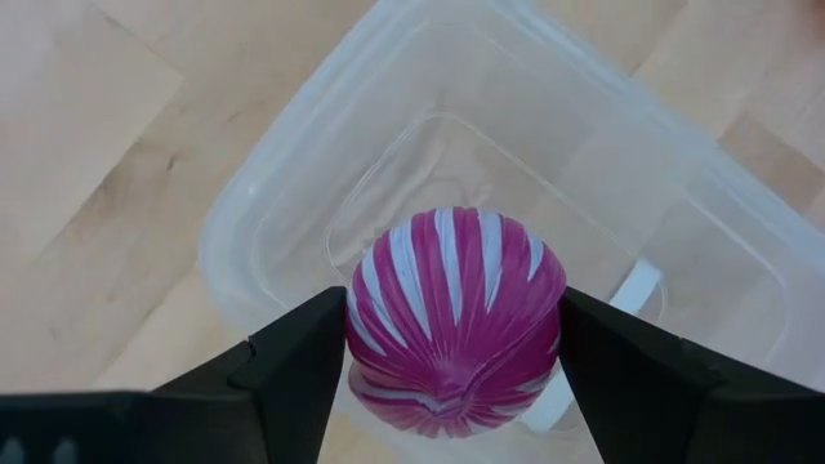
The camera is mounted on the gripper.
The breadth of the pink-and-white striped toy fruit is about 4.8 cm.
